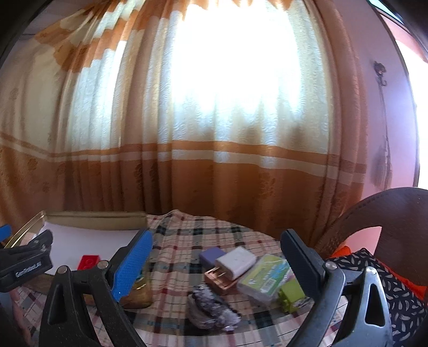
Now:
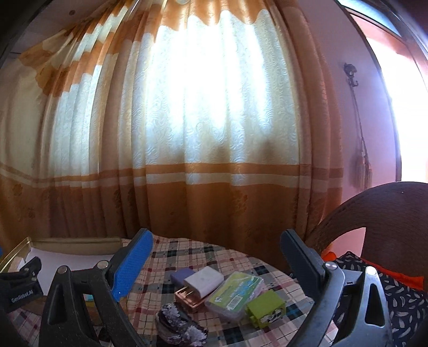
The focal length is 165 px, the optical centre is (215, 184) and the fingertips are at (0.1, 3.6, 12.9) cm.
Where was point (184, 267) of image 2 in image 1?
[212, 246]
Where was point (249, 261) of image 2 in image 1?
[277, 244]
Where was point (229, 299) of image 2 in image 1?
[263, 281]
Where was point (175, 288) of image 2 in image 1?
[202, 268]
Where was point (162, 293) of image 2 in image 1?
[190, 273]
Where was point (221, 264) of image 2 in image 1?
[249, 245]
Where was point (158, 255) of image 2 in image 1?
[184, 233]
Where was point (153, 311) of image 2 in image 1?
[180, 292]
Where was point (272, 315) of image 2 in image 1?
[303, 300]
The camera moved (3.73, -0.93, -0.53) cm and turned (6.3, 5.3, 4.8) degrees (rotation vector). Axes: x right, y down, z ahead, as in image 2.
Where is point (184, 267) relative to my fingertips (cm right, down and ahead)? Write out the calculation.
Same point in image 1: (212, 246)
Lens distortion: too large to triangulate
Estimated depth ≈ 28.2 cm
Right of the camera ≈ -6.0 cm
Down from the camera ≈ 16.0 cm
Offset = (right, down, depth) - fingertips = (-6.0, 16.0, 28.2) - (0.1, 3.6, 12.9) = (-6.1, 12.4, 15.3) cm
Between the fingers? no
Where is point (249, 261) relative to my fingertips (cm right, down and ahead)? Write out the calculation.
Same point in image 1: (277, 244)
Lens distortion: too large to triangulate
Estimated depth ≈ 28.6 cm
Right of the camera ≈ 6.4 cm
Down from the camera ≈ 14.8 cm
Offset = (right, down, depth) - fingertips = (6.4, 14.8, 28.6) - (0.1, 3.6, 12.9) = (6.3, 11.2, 15.7) cm
Between the fingers? no
